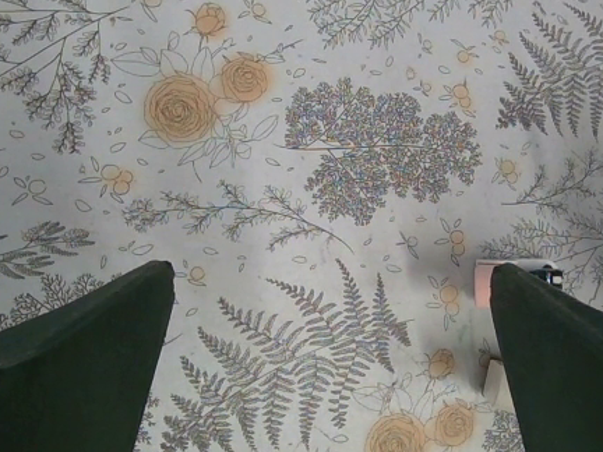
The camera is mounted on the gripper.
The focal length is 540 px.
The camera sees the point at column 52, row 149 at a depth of 295 millimeters.
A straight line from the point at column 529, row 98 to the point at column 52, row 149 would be 300 millimeters long.
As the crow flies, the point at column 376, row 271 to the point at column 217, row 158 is 116 millimeters.
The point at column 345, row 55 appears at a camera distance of 332 millimeters.
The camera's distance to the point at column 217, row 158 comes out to 314 millimeters.
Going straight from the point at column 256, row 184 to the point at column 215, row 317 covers 78 millimeters.
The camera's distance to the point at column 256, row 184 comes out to 318 millimeters.
